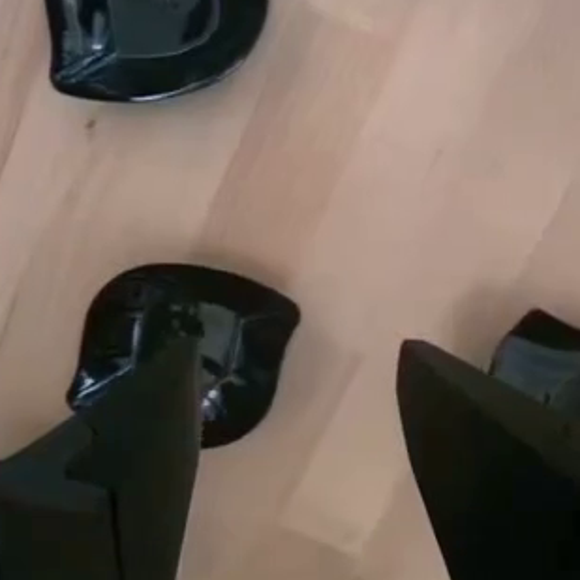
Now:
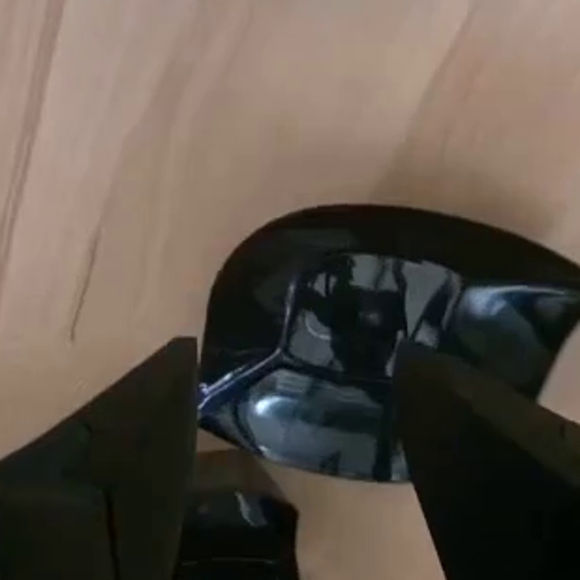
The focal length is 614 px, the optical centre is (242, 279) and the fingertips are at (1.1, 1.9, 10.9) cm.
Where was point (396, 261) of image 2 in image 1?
[190, 297]
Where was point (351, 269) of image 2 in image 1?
[167, 303]
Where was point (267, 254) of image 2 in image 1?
[118, 294]
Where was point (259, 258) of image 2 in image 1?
[114, 296]
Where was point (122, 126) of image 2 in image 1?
[37, 225]
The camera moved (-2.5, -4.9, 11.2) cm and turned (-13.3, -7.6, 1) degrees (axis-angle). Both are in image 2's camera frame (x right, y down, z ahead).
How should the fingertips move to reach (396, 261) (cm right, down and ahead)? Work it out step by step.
In image 1: (190, 297)
Lens distortion: small
With the camera's turn undone = (190, 297) rotated by (13.3, 7.6, -1) degrees = (271, 153)
Parallax in x = 271 - 396 = -125 px
Pixels from centre = 271 - 242 = 29 px
Depth = (focal length * move right - pixels from centre * move ahead) / parallax = (614 * (-2.5) - 29 * 11.2) / (-125) = (-1535 - 324.8) / (-125) = -1859.8 / (-125) = 14.9 cm
Right of the camera = (x - centre x) * depth / focal length = (396 - 242) * 14.9 / 614 = 3.7 cm
Down from the camera = (y - centre y) * depth / focal length = (261 - 279) * 14.9 / 614 = -0.4 cm
Offset = (right, down, depth) - fingertips = (3.7, -0.4, 14.9) - (1.1, 1.9, 10.9) = (2.6, -2.3, 4.0) cm
Between the fingers? no
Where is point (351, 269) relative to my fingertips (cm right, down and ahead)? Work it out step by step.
In image 1: (167, 303)
Lens distortion: small
With the camera's turn undone = (167, 303) rotated by (13.3, 7.6, -1) degrees = (248, 160)
Parallax in y = 160 - 269 = -109 px
Pixels from centre = 160 - 279 = -119 px
Depth = (focal length * move down - pixels from centre * move ahead) / parallax = (614 * (-4.9) - (-119) * 11.2) / (-109) = (-3008.6 - (-1332.8)) / (-109) = -1675.8 / (-109) = 15.4 cm
Right of the camera = (x - centre x) * depth / focal length = (351 - 242) * 15.4 / 614 = 2.7 cm
Down from the camera = (y - centre y) * depth / focal length = (269 - 279) * 15.4 / 614 = -0.3 cm
Offset = (right, down, depth) - fingertips = (2.7, -0.3, 15.4) - (1.1, 1.9, 10.9) = (1.6, -2.2, 4.5) cm
Between the fingers? no
